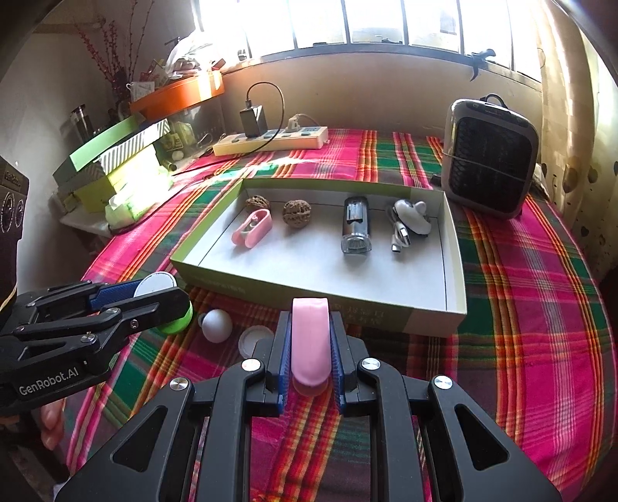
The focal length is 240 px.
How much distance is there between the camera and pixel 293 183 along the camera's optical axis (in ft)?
0.872

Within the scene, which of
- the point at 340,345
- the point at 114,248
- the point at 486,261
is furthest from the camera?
the point at 114,248

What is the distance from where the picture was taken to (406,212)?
0.211 m

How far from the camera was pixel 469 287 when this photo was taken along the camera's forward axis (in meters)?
0.173

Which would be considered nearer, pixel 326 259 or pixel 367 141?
pixel 326 259

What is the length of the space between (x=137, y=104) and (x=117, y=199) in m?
0.384

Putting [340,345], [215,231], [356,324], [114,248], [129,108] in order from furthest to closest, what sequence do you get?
[129,108] → [114,248] → [215,231] → [356,324] → [340,345]

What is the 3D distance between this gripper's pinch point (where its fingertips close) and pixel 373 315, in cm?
4.7

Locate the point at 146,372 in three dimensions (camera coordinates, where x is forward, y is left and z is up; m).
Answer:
(0.155, 0.140, -0.099)

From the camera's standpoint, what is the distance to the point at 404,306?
0.133 metres

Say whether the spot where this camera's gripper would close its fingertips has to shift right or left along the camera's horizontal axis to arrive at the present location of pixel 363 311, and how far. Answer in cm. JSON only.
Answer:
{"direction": "right", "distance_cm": 3.6}

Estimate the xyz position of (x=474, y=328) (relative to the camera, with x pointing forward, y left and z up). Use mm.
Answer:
(146, -131, -54)

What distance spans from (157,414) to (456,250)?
8.04 inches

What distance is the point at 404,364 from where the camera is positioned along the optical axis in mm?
142

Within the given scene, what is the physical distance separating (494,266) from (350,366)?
20.0cm

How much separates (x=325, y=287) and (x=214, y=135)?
2.048 ft

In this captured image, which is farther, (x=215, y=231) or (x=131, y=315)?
(x=215, y=231)

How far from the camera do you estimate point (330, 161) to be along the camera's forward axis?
36.9cm

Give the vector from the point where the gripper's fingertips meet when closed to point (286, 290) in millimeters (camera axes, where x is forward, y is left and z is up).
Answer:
(31, 15, 15)

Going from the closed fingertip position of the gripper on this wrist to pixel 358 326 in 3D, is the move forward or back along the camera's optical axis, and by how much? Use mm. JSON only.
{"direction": "forward", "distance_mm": 38}

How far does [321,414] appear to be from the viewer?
128 mm

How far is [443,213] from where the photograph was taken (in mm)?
206

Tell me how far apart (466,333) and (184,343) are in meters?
0.228

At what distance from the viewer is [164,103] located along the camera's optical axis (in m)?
0.418

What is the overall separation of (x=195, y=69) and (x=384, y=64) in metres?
0.450

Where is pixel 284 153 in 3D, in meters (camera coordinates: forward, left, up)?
(0.417, 0.044, 0.199)

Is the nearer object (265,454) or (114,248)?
(265,454)
